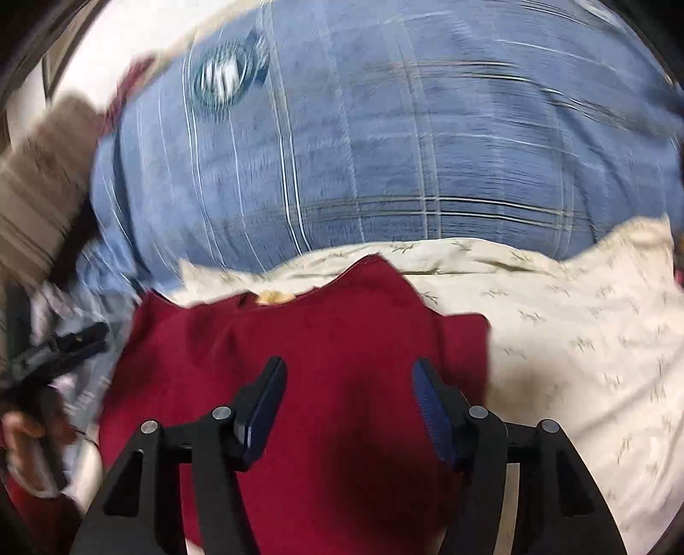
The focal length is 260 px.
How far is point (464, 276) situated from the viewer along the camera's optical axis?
255 mm

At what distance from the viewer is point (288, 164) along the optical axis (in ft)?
0.905

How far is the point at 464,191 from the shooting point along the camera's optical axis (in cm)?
23.2

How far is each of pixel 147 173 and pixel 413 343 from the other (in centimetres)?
50.7

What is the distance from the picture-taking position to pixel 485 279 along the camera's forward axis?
0.242 meters

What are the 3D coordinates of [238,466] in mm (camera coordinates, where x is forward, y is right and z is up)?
(61, -33, -53)

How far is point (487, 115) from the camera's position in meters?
0.187

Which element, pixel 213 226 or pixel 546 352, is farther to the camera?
pixel 213 226

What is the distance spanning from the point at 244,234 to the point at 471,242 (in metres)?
0.281

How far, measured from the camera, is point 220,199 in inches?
12.49

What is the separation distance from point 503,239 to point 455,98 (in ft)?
0.511

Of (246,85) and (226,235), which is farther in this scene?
(226,235)

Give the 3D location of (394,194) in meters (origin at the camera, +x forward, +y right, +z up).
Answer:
(0.256, 0.049, 0.101)

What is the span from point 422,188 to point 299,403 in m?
0.226

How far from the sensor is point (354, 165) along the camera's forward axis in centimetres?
25.6

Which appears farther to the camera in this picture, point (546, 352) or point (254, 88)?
point (254, 88)

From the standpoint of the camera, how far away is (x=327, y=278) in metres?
0.298

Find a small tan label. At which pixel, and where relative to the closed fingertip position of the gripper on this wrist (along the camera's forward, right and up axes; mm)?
(272, 297), offset (155, -84, 30)
